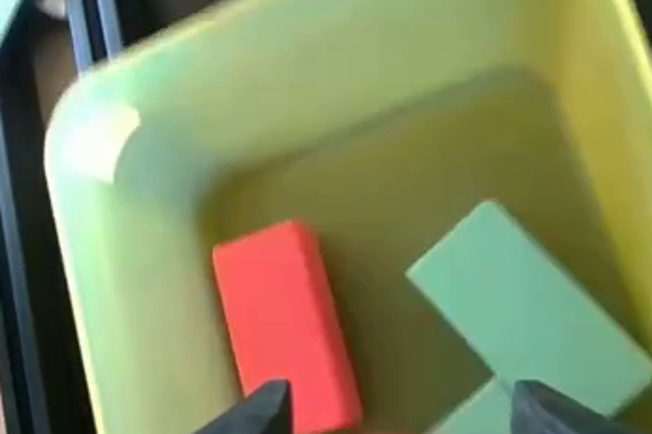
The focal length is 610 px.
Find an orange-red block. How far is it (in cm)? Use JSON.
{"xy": [270, 278], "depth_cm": 16.9}
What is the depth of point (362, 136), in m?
0.190
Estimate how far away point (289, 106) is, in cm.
17.0
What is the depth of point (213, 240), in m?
0.196
